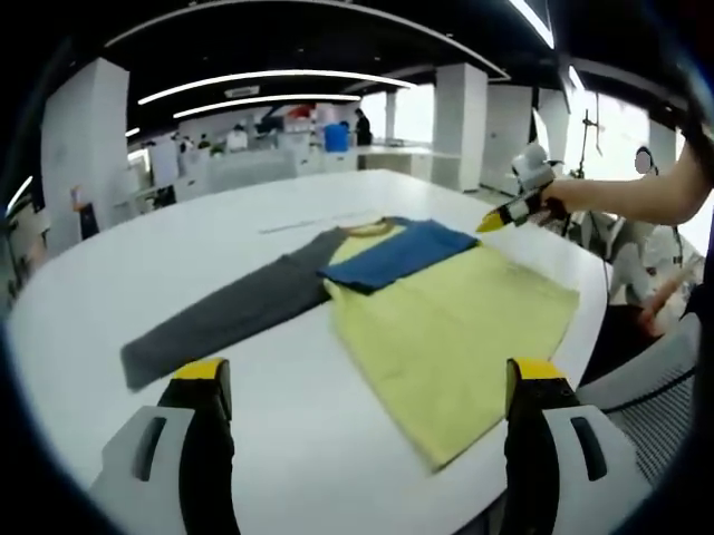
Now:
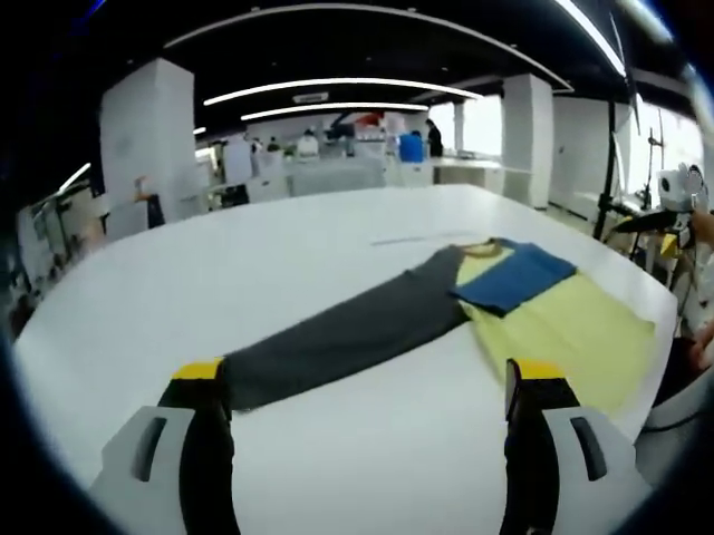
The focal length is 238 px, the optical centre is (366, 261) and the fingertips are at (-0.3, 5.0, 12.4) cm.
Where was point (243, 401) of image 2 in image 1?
[136, 381]
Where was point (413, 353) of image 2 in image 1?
[268, 332]
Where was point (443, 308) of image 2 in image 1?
[307, 288]
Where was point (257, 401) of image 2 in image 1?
[144, 381]
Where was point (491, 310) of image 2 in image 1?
[354, 287]
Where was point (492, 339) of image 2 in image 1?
[347, 315]
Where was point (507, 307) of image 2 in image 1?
[377, 283]
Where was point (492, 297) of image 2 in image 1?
[363, 274]
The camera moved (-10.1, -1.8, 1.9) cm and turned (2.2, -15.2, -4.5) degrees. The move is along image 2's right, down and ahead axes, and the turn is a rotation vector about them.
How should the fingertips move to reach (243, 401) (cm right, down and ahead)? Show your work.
Match in image 1: (136, 381)
Lens distortion: too large to triangulate
Estimated depth ≈ 18.4 cm
Right of the camera ≈ -12.3 cm
Down from the camera ≈ 14.0 cm
Offset = (right, down, depth) - fingertips = (-12.3, 14.0, 18.4) - (-0.3, 5.0, 12.4) = (-12.0, 9.0, 6.0) cm
Between the fingers? no
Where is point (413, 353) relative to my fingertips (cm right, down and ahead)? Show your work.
Match in image 1: (268, 332)
Lens distortion: too large to triangulate
Estimated depth ≈ 24.4 cm
Right of the camera ≈ 5.2 cm
Down from the camera ≈ 10.2 cm
Offset = (right, down, depth) - fingertips = (5.2, 10.2, 24.4) - (-0.3, 5.0, 12.4) = (5.5, 5.2, 12.0) cm
Between the fingers? no
